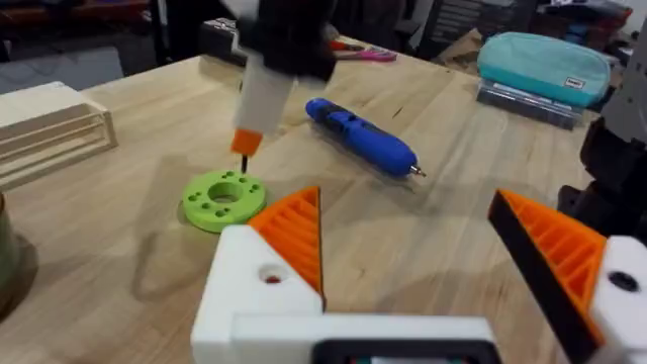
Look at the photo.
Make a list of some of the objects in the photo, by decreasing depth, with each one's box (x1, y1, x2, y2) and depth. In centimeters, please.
- pink scissors: [337, 47, 397, 63]; 87.4 cm
- teal pencil case: [477, 32, 611, 107]; 70.4 cm
- blue electric screwdriver: [305, 98, 427, 177]; 49.0 cm
- wooden box: [0, 82, 117, 190]; 42.3 cm
- green round disc: [182, 171, 266, 233]; 38.6 cm

